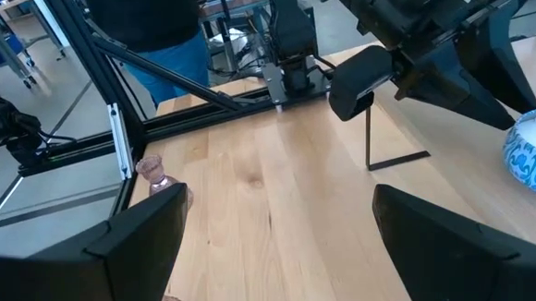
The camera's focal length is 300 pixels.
Query: Determine whether the blue-patterned candle holder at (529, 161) is positioned to the right of the gripper in the frame. Reply YES or NO.
Result: YES
Query: In the approach direction, what's the distance between the fingertips and the blue-patterned candle holder (cm)? Digits only.
Result: 7.6
